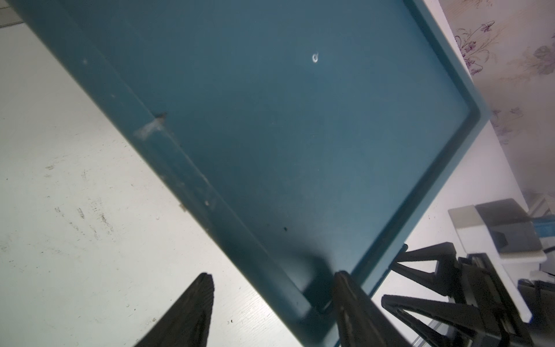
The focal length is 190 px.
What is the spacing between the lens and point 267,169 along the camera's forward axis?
0.101 metres

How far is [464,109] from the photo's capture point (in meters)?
0.154

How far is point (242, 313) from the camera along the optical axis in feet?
0.946

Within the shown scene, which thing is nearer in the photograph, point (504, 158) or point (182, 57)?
point (182, 57)

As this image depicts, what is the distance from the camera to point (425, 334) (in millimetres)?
202

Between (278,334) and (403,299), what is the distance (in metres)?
0.191

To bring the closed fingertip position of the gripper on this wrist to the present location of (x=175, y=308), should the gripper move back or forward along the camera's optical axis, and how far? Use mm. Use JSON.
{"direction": "back", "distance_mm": 25}

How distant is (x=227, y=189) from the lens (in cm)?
9.3

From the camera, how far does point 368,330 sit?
0.206 ft

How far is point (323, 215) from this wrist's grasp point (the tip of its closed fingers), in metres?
0.041

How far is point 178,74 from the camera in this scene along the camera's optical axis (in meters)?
0.091

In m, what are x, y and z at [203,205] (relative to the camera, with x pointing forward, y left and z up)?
(0.083, 0.030, -0.014)

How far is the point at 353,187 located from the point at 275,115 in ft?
0.197

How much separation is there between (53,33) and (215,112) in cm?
6.2

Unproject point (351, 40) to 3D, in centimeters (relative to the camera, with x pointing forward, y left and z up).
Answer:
(12.8, -5.1, 8.1)

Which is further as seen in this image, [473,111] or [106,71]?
[473,111]

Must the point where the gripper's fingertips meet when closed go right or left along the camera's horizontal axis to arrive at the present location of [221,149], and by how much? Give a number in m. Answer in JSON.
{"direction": "left", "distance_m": 0.026}

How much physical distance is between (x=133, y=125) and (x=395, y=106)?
15.1 cm

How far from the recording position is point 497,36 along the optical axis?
493mm

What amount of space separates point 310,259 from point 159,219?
243 mm

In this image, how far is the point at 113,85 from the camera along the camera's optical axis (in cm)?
7.7

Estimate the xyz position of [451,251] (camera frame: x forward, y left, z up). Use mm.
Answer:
(230, -210, -89)

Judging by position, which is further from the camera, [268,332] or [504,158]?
[504,158]

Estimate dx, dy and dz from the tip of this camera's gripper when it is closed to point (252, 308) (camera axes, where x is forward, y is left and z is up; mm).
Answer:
(197, 33, -142)

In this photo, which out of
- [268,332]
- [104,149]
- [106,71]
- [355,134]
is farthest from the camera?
[268,332]

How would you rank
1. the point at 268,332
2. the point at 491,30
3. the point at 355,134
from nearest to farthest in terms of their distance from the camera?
the point at 355,134 → the point at 268,332 → the point at 491,30

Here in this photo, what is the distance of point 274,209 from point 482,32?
2.539ft
